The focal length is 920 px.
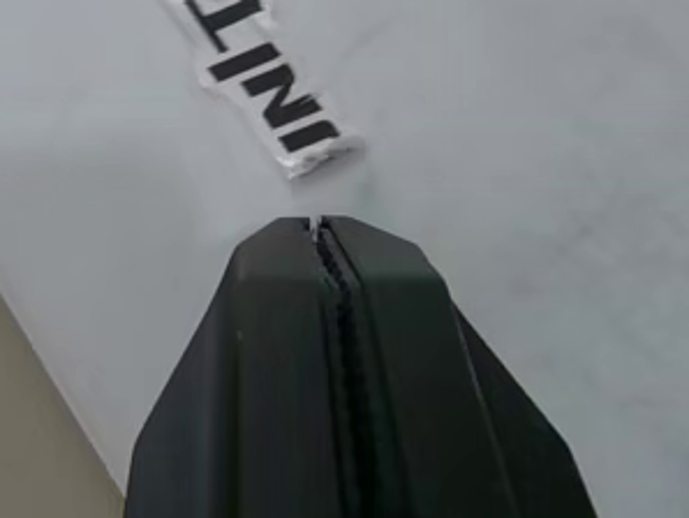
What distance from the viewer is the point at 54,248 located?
0.118 m

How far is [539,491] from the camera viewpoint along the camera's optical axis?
2.56 inches

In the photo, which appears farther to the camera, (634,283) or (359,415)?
(634,283)

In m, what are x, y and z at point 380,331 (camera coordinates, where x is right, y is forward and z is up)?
(0.002, 0.070, -0.005)

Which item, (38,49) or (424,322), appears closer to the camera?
(424,322)

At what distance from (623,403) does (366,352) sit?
0.046 meters

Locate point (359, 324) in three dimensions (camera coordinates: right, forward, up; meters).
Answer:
(0.001, 0.071, -0.005)

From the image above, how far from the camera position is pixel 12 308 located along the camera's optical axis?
0.121m

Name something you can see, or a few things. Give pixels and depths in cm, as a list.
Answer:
- black lettering (209, 21): 11.7 cm

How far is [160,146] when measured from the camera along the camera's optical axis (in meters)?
0.115

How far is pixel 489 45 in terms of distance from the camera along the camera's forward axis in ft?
0.365

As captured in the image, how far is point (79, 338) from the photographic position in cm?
11.6

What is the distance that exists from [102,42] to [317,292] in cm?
6.3

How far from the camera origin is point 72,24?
120 mm

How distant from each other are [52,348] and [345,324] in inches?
2.37

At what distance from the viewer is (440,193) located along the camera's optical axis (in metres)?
0.110

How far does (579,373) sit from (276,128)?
46 mm

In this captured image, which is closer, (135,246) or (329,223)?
(329,223)
